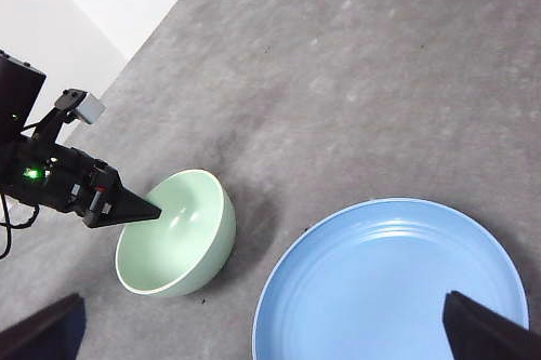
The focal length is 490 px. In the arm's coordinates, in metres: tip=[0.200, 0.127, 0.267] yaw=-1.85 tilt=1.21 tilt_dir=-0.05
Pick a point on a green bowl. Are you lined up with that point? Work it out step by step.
Green bowl: pixel (170, 256)
Spot straight below the gripper: below the image
Error right in the image: about -0.246 m
Error up in the image: about 0.248 m
Image right, in the arm's axes = (cos(yaw), sin(yaw)) = (cos(-1.85), sin(-1.85)) = (-0.276, -0.961)
Image up, in the arm's axes = (-sin(yaw), cos(yaw)) = (0.961, -0.276)
Move = error right * image right + error up * image up = -0.246 * (-0.276, -0.961) + 0.248 * (0.961, -0.276) = (0.306, 0.168) m
Target = tip + move = (0.200, 0.127) + (0.306, 0.168) = (0.506, 0.295) m
Distance to move = sqrt(0.306^2 + 0.168^2) = 0.349 m
Lined up (within 0.02 m)? 0.349 >= 0.02, so no
